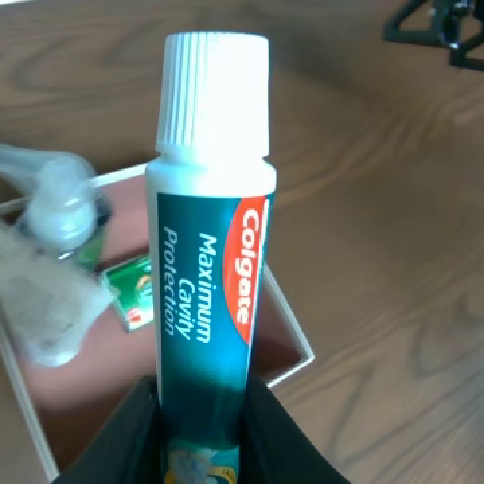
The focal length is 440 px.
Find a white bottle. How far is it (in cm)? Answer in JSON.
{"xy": [209, 176], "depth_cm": 6.5}
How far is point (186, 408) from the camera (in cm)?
7.8
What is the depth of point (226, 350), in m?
0.07
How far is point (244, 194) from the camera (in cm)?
6.5
